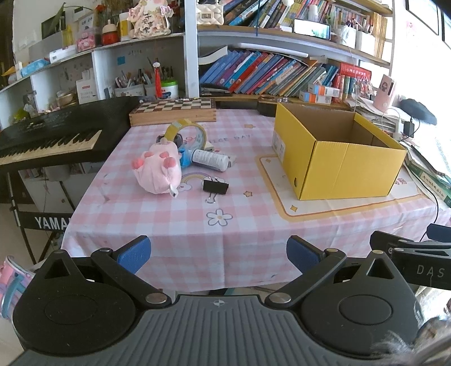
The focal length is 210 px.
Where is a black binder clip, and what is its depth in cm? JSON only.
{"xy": [215, 186], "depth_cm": 36.3}
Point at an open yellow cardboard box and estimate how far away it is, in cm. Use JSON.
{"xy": [347, 166], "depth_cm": 30.0}
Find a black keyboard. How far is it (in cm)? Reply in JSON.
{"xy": [48, 138], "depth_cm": 56.2}
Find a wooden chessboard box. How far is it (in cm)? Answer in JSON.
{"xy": [173, 111], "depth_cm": 61.0}
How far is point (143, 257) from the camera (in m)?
0.119
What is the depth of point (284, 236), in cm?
30.7
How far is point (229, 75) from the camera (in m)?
0.753
